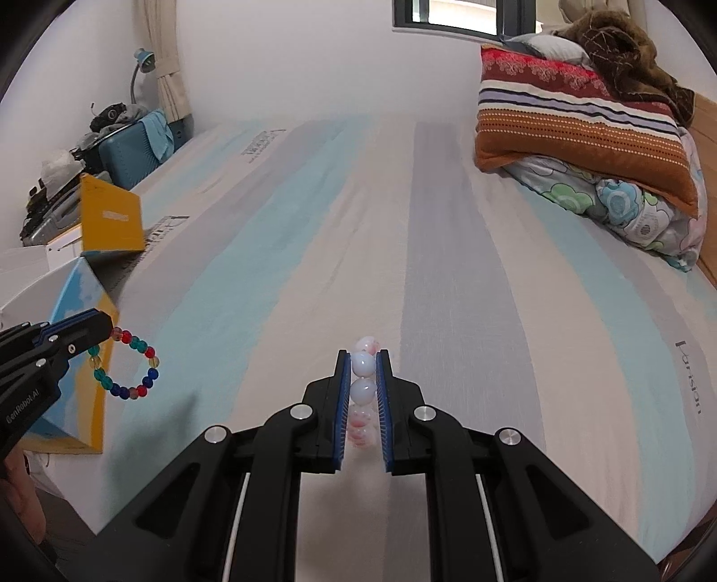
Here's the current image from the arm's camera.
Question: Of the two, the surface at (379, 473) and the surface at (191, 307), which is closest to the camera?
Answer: Of the surface at (379, 473) and the surface at (191, 307), the camera is closer to the surface at (379, 473).

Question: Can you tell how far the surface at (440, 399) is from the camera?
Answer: The z-distance from the camera to the surface at (440, 399) is 23.6 cm.

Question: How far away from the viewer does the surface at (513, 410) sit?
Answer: The range from the camera to the surface at (513, 410) is 22.1 cm.

